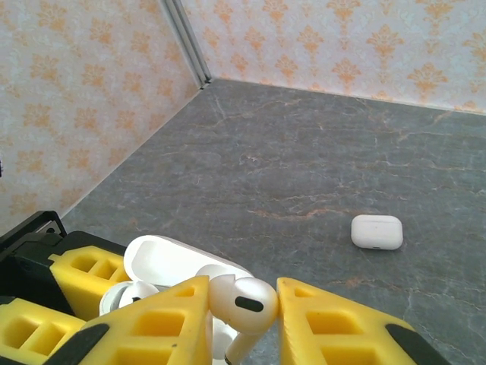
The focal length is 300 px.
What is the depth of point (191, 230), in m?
0.479
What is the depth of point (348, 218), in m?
0.410
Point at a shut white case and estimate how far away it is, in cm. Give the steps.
Location: (377, 232)
Edge pixels: (376, 248), (377, 215)
Apparent size = sqrt((377 - 376)^2 + (248 - 215)^2) = 33 px
Physical size ≈ 4.2 cm
Distance from the camera = focal length * physical size / apparent size = 300 * 4.2 / 33 = 38.2 cm
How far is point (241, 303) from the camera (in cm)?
8.1
